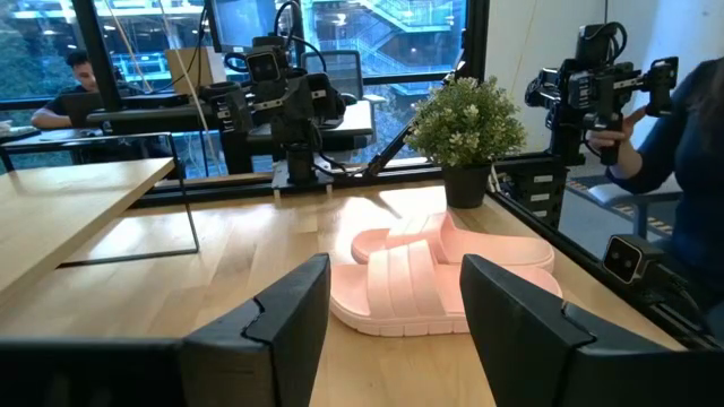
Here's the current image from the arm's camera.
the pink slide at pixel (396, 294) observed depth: 14.4 inches
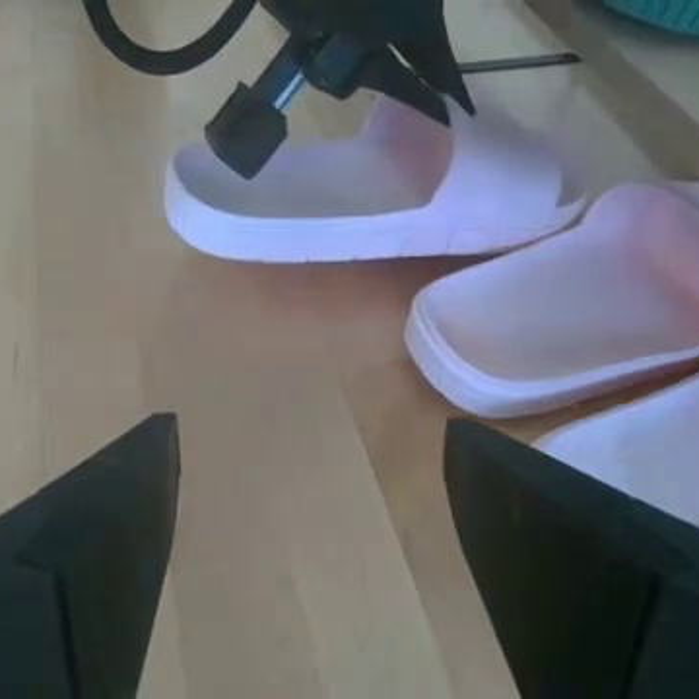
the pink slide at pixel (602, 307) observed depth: 12.5 inches
